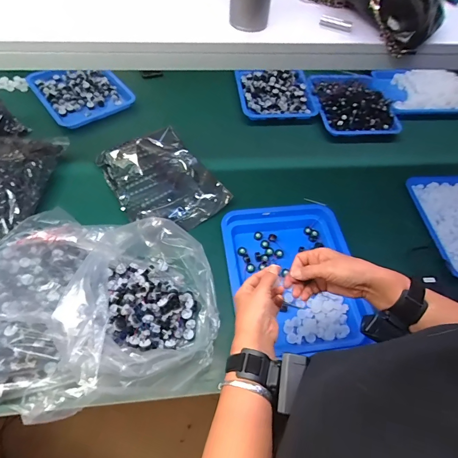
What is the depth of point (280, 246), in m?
0.727
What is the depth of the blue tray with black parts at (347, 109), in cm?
104.3
